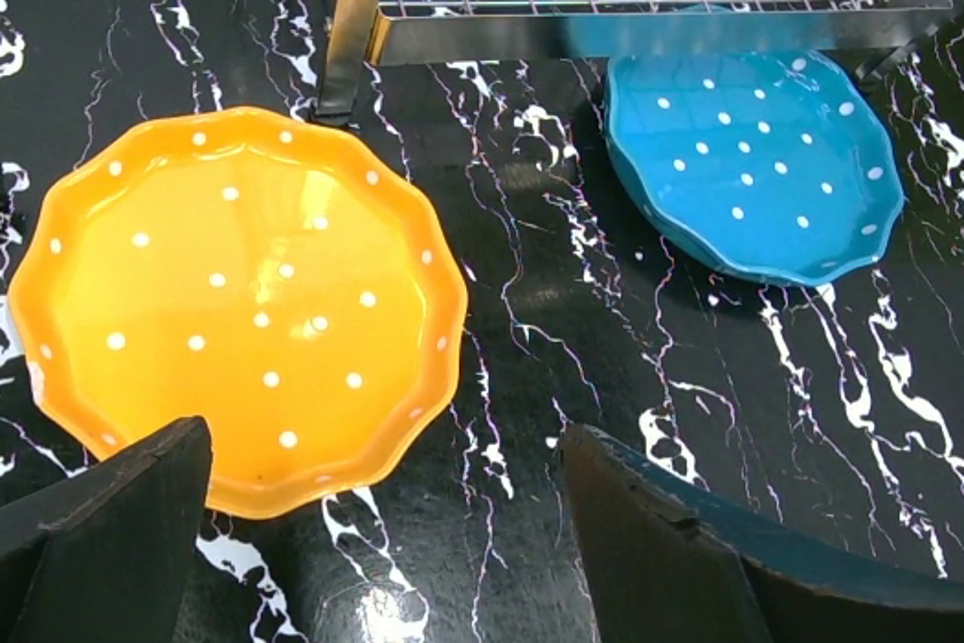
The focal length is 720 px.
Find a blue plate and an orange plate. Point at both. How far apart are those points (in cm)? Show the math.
Blue plate: at (750, 164), depth ~ 43.0 cm
Orange plate: at (237, 329), depth ~ 32.2 cm
Offset in the image plane ~ 30.4 cm
Depth offset = 43.0 - 32.2 = 10.8 cm
Total distance = sqrt(offset in the image plane**2 + depth offset**2) = sqrt(30.4**2 + 10.8**2) = 32.3 cm
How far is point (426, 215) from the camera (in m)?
0.348
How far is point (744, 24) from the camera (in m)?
0.386
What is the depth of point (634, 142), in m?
0.415
